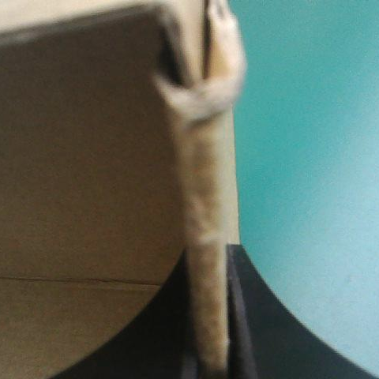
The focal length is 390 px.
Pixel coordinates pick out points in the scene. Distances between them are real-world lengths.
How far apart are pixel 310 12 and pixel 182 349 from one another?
321mm

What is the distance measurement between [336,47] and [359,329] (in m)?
0.208

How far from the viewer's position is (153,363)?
64 mm

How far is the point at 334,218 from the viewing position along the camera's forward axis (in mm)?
232

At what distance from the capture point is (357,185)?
23.9 cm

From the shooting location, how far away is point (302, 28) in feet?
1.017

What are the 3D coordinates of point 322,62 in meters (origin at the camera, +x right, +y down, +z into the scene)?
(0.102, -0.098, 0.292)

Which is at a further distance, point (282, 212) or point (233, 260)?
point (282, 212)

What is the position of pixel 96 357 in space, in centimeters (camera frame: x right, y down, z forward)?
(-1.5, 2.7, 6.7)

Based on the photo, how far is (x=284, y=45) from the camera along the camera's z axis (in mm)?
303

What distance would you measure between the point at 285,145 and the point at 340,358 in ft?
0.683

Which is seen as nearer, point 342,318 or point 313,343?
point 313,343

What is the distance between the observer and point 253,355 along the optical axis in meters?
0.067

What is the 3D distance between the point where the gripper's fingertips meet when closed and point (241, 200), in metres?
0.129

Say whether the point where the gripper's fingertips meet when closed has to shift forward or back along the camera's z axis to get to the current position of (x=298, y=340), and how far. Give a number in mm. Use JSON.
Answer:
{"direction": "back", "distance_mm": 52}

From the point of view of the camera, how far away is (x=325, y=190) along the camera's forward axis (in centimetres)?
24.2

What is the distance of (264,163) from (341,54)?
0.377ft

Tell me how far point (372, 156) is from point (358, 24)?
0.127m

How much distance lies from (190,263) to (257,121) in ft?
0.622

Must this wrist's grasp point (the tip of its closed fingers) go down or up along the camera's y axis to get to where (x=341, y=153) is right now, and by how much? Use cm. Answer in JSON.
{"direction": "up", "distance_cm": 5.0}

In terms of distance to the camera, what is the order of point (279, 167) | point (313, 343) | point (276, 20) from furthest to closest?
point (276, 20)
point (279, 167)
point (313, 343)

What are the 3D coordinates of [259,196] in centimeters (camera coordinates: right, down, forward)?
(4.5, 0.5, 24.7)

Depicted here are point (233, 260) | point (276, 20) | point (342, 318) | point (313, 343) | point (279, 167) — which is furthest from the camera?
point (276, 20)

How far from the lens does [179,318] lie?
8.0 centimetres

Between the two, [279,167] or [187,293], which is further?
[279,167]

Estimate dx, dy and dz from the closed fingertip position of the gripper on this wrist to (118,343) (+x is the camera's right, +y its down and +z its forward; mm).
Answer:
(-20, 1, -52)

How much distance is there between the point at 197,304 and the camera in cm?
8.7
